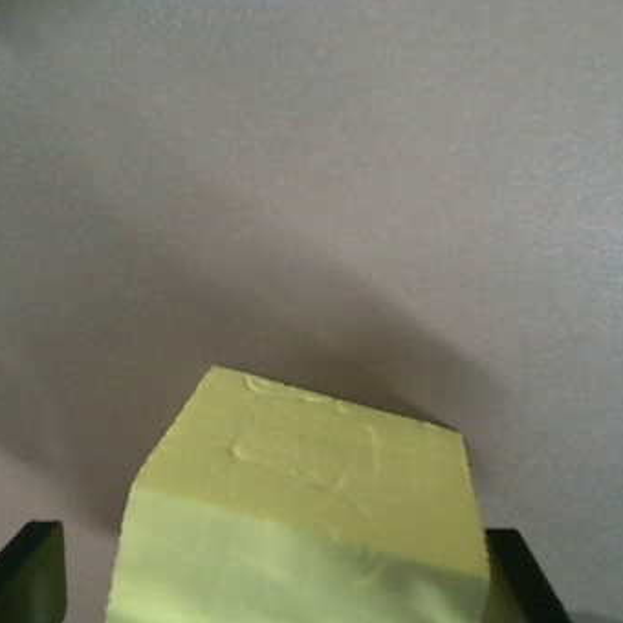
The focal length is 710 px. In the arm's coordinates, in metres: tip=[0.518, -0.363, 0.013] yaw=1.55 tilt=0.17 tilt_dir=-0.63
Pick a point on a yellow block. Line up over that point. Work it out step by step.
Yellow block: at (303, 567)
Spot straight below the gripper: (274, 564)
Offset right in the picture ≈ 0.012 m
Offset up in the picture ≈ 0.025 m
Picture right, in the arm's axes = (cos(yaw), sin(yaw)) = (cos(1.55), sin(1.55)) = (0.021, 1.000)
Picture up, in the arm's axes = (-sin(yaw), cos(yaw)) = (-1.000, 0.021)
Move = offset right × picture right + offset up × picture up = 0.012 × (0.021, 1.000) + 0.025 × (-1.000, 0.021) = (-0.025, 0.013) m
Goal = tip + move = (0.518, -0.363) + (-0.025, 0.013) = (0.493, -0.350) m
Length of the move = √((-0.025)² + 0.013²) = 0.028 m
Lined up before the move (within 0.02 m)? 0.028 ≥ 0.02, so no
